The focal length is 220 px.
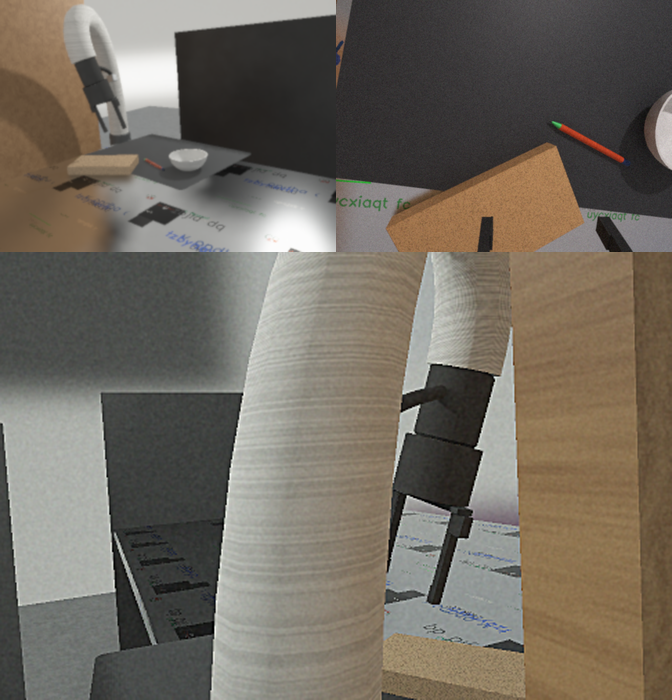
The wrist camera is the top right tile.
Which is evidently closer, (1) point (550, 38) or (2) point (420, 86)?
(2) point (420, 86)

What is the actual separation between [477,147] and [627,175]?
0.699 ft

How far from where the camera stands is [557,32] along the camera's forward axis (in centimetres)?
26.4

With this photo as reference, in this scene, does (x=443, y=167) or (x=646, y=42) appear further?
(x=646, y=42)

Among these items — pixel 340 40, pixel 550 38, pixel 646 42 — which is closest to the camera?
pixel 340 40

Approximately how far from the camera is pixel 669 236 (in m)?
0.336

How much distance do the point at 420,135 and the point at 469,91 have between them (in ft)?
0.234

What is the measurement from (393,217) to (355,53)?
0.172 m

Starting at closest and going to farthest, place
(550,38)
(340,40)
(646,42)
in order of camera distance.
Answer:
(340,40), (550,38), (646,42)

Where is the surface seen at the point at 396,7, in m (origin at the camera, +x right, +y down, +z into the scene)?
(-0.108, -0.120, 0.223)

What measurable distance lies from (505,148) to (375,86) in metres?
0.153

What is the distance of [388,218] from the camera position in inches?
9.46

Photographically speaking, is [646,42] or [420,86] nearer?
[420,86]

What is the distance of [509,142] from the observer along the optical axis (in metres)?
0.263

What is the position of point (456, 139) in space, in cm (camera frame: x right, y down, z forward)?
(-5.3, 1.5, 24.9)

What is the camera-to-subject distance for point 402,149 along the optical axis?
0.777ft

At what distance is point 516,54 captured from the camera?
0.255 meters

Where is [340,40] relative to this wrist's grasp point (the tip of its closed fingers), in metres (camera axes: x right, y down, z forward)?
(-0.188, -0.152, 0.058)

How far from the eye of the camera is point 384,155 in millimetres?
233

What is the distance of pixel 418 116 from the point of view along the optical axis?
0.779ft

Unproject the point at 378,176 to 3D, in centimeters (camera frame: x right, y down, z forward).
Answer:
(-13.3, 5.4, 23.4)

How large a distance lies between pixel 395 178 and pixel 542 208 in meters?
0.165

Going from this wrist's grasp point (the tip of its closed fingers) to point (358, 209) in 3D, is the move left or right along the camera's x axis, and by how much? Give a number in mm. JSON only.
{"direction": "left", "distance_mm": 182}

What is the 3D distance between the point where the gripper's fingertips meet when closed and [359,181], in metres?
0.194

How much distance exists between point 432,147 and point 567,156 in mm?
166

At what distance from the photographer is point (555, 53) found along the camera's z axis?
26.6 centimetres
